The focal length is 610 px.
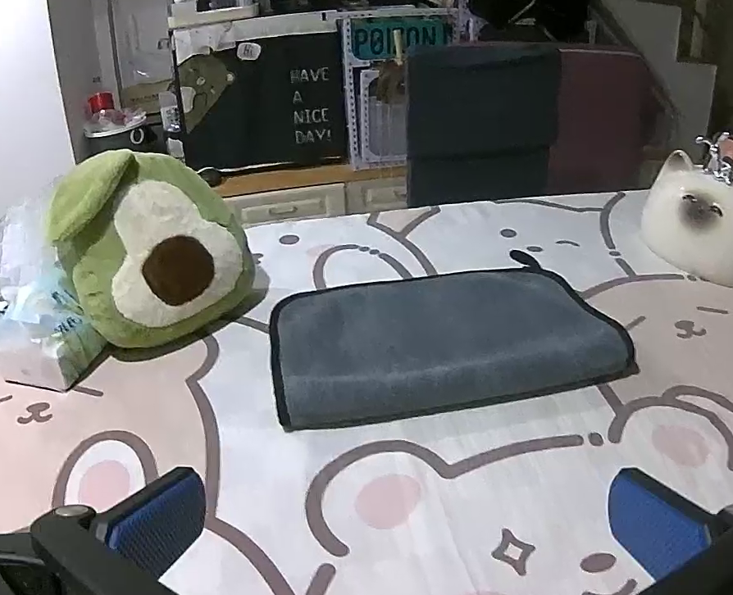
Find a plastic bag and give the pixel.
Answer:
(34, 307)

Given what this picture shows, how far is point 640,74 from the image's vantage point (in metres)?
2.00

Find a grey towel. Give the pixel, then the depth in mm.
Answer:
[449, 344], 524 mm

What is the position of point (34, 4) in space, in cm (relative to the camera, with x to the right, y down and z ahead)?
(-114.9, -101.3, 170.4)

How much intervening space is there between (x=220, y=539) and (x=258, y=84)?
6.577 feet

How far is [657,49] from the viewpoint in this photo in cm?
213.8

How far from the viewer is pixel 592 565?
0.34m

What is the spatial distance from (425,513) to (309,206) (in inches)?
78.56

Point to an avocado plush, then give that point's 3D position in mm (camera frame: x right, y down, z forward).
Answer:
(149, 258), at (-194, -36, 526)

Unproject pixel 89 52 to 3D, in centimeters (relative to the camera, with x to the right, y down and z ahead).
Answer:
(-110.6, -98.1, 212.3)

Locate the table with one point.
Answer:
(408, 496)

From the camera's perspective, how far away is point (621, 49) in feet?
6.58

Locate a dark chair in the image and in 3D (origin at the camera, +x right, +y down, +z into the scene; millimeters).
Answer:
(478, 127), at (254, -395, 1363)

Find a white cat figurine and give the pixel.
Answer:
(712, 233)

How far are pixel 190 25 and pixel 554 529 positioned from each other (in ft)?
6.89

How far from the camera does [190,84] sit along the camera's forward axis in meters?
2.09

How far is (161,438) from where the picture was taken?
458 mm

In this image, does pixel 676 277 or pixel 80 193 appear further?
pixel 676 277

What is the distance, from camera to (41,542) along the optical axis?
0.263 ft

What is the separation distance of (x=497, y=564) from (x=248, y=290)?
14.46 inches

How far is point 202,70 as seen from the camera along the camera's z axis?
206.8 centimetres

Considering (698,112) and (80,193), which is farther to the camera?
(698,112)

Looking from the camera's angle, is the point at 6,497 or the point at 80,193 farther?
the point at 80,193
